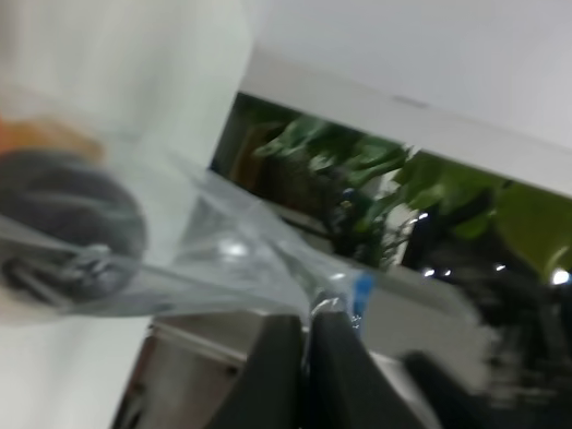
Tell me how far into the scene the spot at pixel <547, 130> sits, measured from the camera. 0.930 m.
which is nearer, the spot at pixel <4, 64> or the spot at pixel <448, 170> The spot at pixel <4, 64>.
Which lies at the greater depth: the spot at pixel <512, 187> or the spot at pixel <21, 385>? The spot at pixel <512, 187>.
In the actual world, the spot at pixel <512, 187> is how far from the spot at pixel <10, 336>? 1.681 m.
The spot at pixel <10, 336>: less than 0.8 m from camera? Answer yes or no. Yes.
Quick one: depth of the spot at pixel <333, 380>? 0.099 m.
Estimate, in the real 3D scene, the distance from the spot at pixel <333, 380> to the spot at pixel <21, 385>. 0.425 m.
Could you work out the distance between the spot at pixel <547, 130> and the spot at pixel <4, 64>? 0.802 m.
